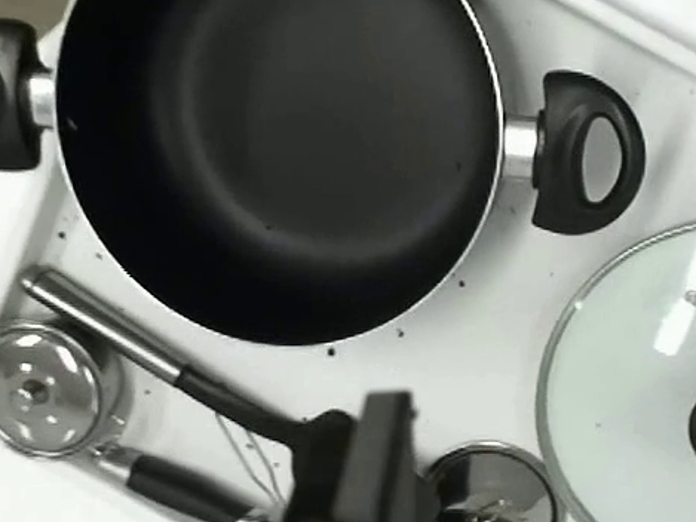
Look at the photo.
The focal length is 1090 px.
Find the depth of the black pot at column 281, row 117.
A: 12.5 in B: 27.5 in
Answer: B
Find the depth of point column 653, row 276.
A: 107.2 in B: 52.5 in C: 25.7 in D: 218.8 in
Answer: C
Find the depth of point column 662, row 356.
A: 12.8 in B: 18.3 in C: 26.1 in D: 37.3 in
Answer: C
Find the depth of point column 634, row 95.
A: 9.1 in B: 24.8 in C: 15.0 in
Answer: B
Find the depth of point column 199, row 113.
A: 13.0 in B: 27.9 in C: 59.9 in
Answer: B
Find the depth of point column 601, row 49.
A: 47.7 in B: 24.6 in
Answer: B
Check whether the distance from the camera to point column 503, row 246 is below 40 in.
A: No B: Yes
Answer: B
